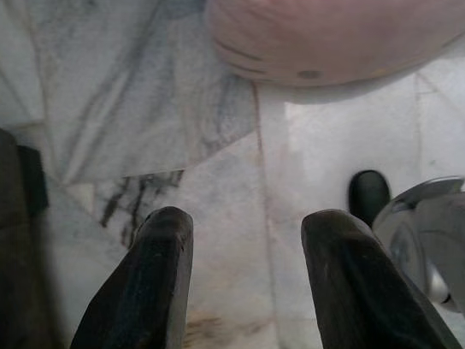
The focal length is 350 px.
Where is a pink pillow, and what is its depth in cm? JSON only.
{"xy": [294, 40], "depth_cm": 37.8}
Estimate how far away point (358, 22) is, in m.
0.347
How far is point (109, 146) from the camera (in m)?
0.677
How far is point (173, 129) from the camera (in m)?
0.649
